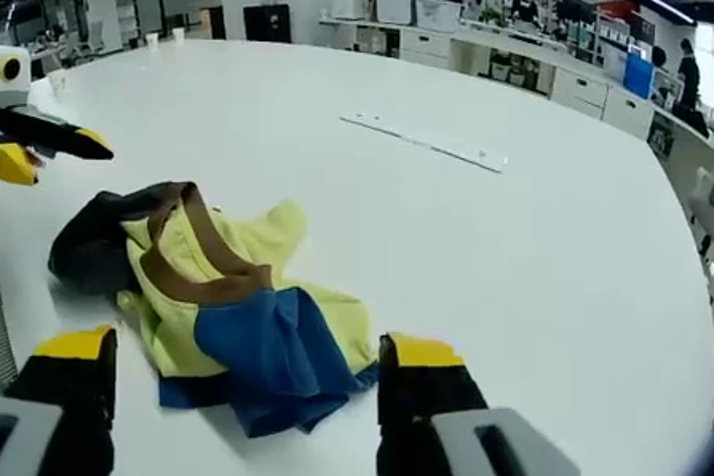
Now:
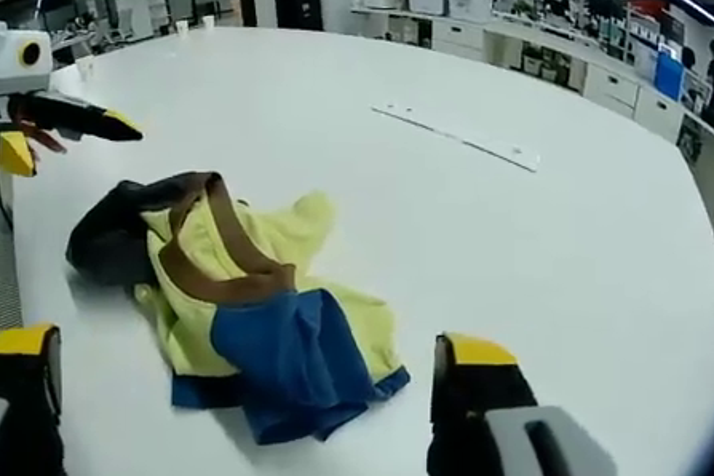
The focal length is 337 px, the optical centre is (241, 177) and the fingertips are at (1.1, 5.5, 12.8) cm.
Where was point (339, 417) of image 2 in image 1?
[322, 409]
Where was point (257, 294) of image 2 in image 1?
[237, 295]
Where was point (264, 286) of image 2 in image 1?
[242, 287]
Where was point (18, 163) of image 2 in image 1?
[17, 173]
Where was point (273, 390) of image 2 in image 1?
[258, 383]
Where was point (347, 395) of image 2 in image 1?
[328, 386]
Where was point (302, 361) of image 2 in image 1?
[284, 354]
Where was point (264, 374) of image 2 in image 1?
[249, 368]
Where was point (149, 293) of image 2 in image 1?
[131, 299]
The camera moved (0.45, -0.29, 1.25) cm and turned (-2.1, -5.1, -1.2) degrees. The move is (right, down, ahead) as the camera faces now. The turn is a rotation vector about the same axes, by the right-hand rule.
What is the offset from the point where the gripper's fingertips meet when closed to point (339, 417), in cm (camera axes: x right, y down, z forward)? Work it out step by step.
Match in image 1: (322, 409)
Lens distortion: too large to triangulate
Depth ≈ 14.6 cm
Right of the camera ≈ 5.4 cm
Down from the camera ≈ 13.3 cm
From the fingertips = (right, down, depth) - fingertips = (5.4, 13.3, 14.6) - (1.1, 5.5, 12.8) = (4.3, 7.8, 1.8) cm
Between the fingers? no
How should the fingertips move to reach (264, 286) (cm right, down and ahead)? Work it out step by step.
Match in image 1: (242, 287)
Lens distortion: small
Without the rotation = (242, 287) rotated by (2.1, 5.1, 1.2) degrees = (270, 274)
Parallax in y = 274 - 286 = -12 px
Pixels from centre = 274 - 177 = 97 px
Depth = (focal length × move down - pixels from centre × move ahead) / parallax = (337 × (-0.29) - 97 × 1.25) / (-12) = (-97.73 - 121.25) / (-12) = -218.98 / (-12) = 18.2 cm
Right of the camera ≈ 1.3 cm
Down from the camera ≈ 6.1 cm
From the fingertips = (right, down, depth) - fingertips = (1.3, 6.1, 18.2) - (1.1, 5.5, 12.8) = (0.2, 0.6, 5.4) cm
Between the fingers? no
